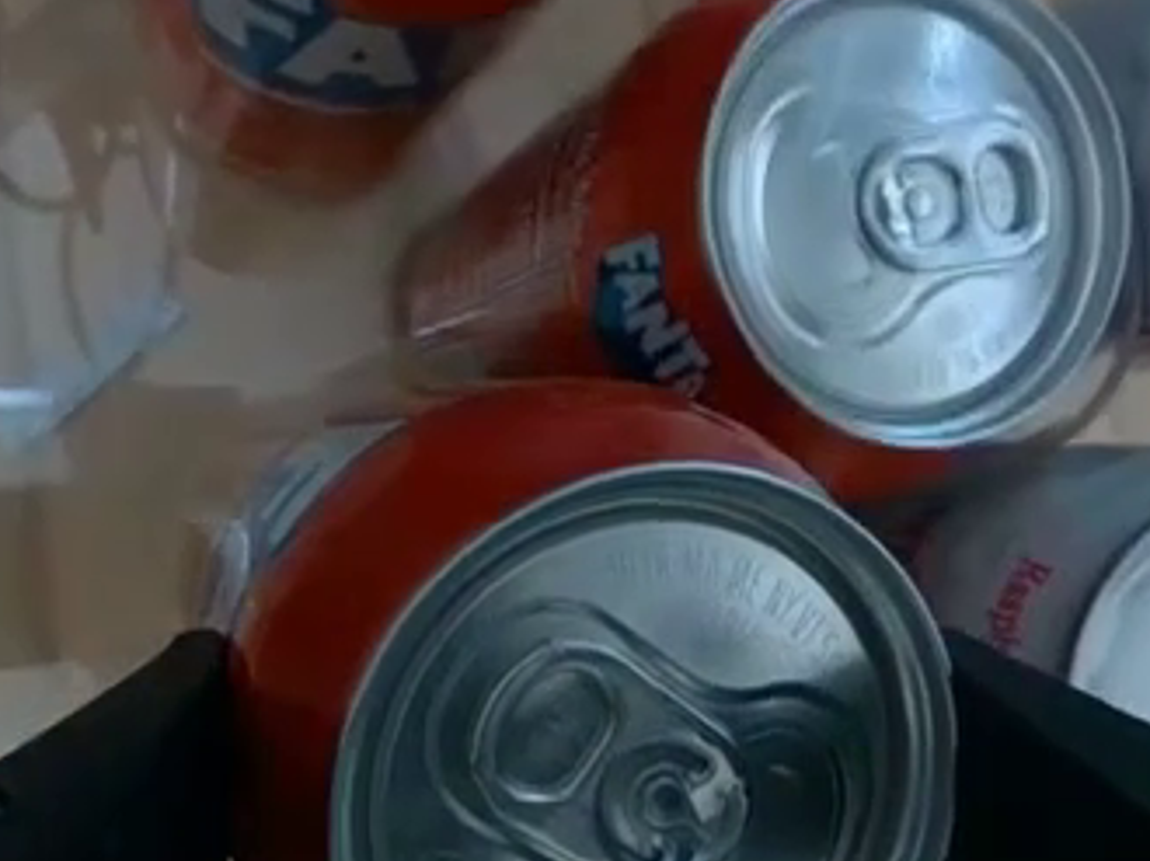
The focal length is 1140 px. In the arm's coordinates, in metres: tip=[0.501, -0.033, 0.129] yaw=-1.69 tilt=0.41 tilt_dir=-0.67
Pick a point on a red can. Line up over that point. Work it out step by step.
Red can: at (642, 768)
Going straight down, the gripper lands at: (552, 675)
Gap right in the image ≈ 0.000 m
Gap up in the image ≈ -0.004 m
Image right, in the arm's axes = (cos(yaw), sin(yaw)) = (cos(-1.69), sin(-1.69)) = (-0.119, -0.993)
Image up, in the arm's axes = (-sin(yaw), cos(yaw)) = (0.993, -0.119)
Move = gap right * image right + gap up * image up = 0.000 * (-0.119, -0.993) + (-0.004) * (0.993, -0.119) = (-0.004, 0.000) m
Target = tip + move = (0.501, -0.033) + (-0.004, 0.000) = (0.497, -0.033) m
Length of the move = sqrt((-0.004)^2 + 0.000^2) = 0.004 m
Lined up to begin with (within 0.02 m)? 0.004 < 0.02, so yes
